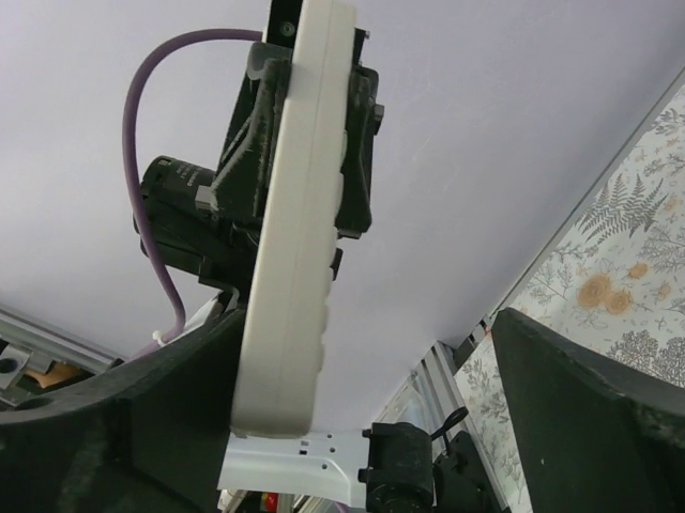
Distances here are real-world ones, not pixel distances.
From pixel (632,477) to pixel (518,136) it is 66.8 cm.
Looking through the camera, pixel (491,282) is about 74.7 cm away.
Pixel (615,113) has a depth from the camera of 65.5 cm.
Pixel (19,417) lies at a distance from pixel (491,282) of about 74.1 cm.
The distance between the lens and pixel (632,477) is 6.7 cm.
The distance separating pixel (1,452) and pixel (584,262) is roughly 59.9 cm.
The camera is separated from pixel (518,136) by 66.4 cm.
